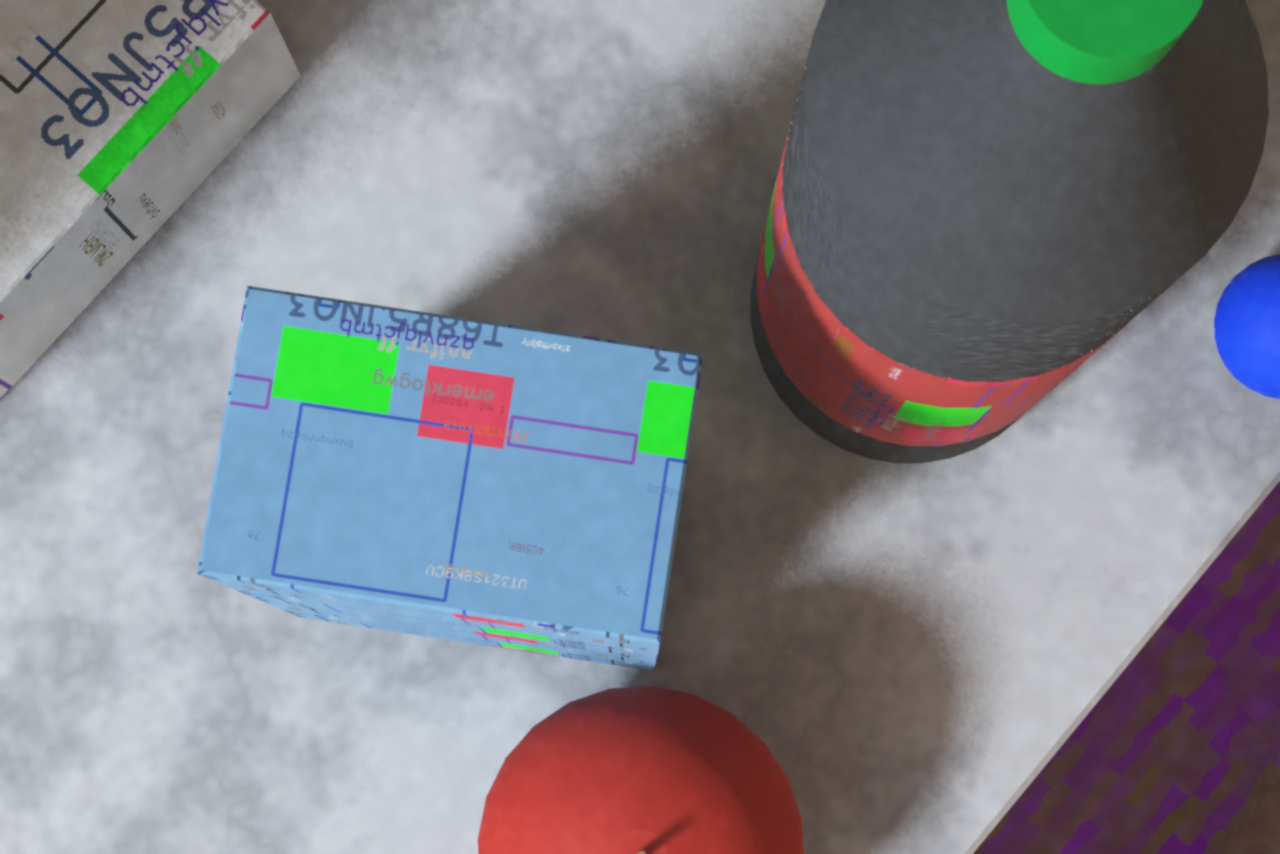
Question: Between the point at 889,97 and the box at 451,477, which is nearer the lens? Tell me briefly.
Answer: The point at 889,97, it seems.

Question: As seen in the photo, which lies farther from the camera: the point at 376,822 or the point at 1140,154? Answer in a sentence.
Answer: The point at 376,822 sits farther back.

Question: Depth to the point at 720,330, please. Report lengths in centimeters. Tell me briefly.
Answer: Somewhere near 71.6 centimeters.

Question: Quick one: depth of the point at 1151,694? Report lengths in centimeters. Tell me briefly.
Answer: Close to 154.5 centimeters.

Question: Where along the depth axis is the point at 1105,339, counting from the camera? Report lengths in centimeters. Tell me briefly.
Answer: Estimated at 54.2 centimeters.

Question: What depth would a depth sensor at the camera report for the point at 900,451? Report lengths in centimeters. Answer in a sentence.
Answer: It's roughly 68.5 centimeters from the lens.

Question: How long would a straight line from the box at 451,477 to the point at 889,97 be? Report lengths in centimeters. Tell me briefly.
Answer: Somewhere around 13.6 centimeters.

